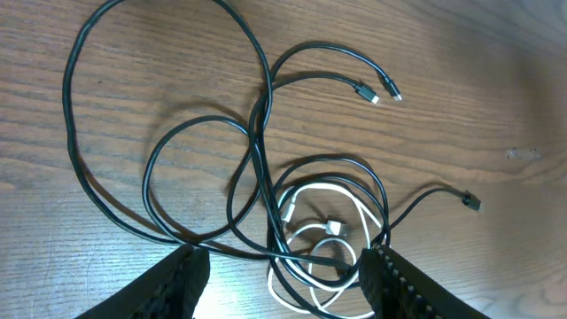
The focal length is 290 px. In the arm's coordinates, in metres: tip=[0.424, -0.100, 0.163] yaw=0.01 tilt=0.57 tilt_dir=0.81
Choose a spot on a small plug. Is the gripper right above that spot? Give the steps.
Small plug: at (365, 91)
Where the gripper would land: (204, 187)
Error right in the picture ≈ 0.162 m
Error up in the picture ≈ 0.093 m
Picture right, in the arm's axes = (cos(yaw), sin(yaw)) = (cos(0.01), sin(0.01)) = (1.000, 0.010)
Picture up, in the arm's axes = (-sin(yaw), cos(yaw)) = (-0.010, 1.000)
Move = error right × picture right + error up × picture up = 0.162 × (1.000, 0.010) + 0.093 × (-0.010, 1.000) = (0.161, 0.095) m
Goal = tip + move = (0.424, -0.100) + (0.161, 0.095) = (0.585, -0.005) m
Length of the move = √(0.161² + 0.095²) = 0.187 m
Lined up (within 0.02 m)? 0.187 ≥ 0.02, so no
